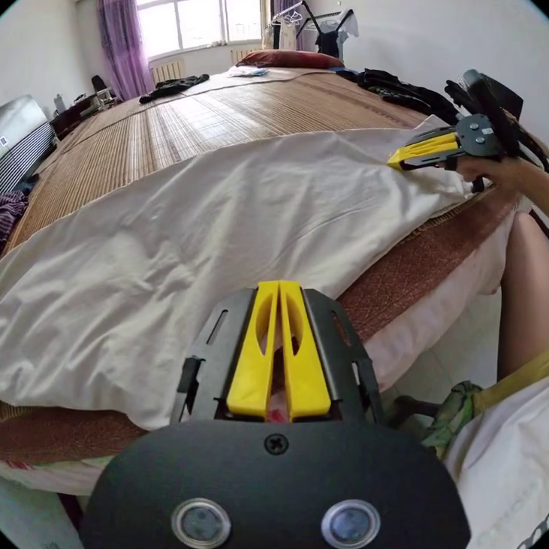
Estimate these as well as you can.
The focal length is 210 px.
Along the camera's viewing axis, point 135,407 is 0.18 m out.
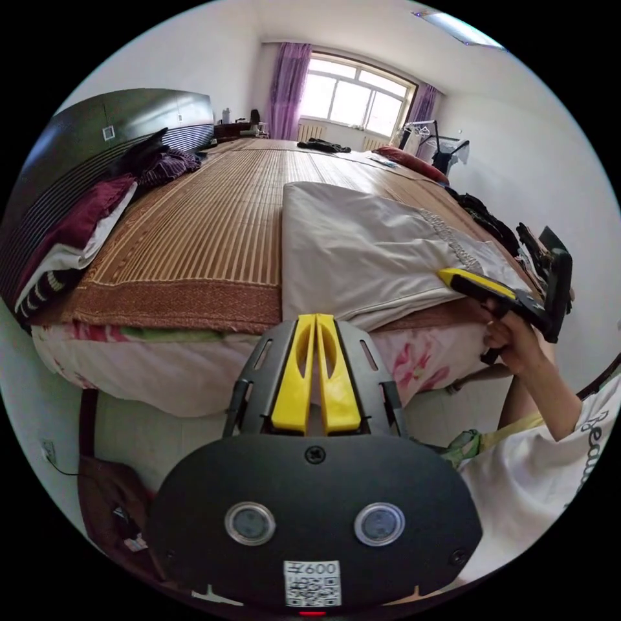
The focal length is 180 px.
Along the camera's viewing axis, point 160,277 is 0.26 m out.
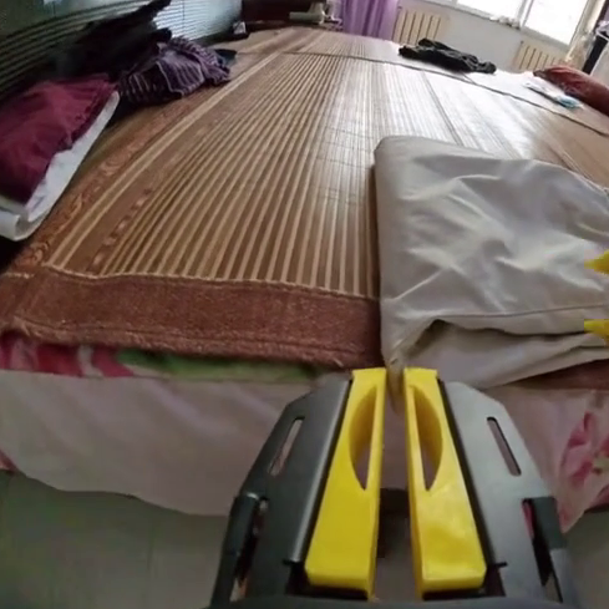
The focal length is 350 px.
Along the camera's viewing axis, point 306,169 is 0.57 m out.
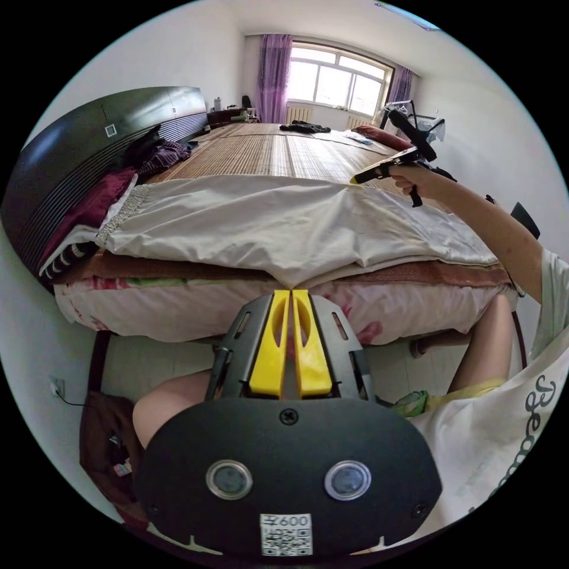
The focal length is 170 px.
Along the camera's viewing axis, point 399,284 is 0.37 m out.
